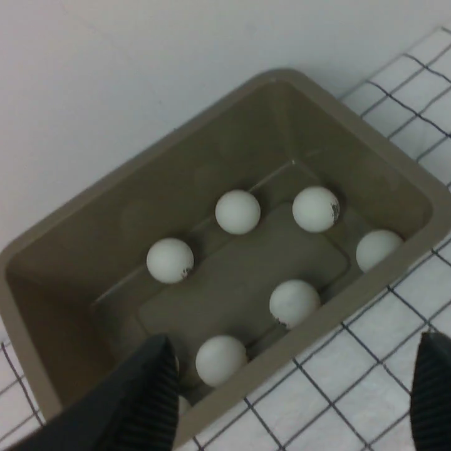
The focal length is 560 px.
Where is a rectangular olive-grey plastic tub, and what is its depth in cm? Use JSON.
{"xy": [416, 182], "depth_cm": 39.2}
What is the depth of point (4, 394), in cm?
46.9
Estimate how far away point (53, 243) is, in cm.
43.3
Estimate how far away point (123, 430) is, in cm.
8.2
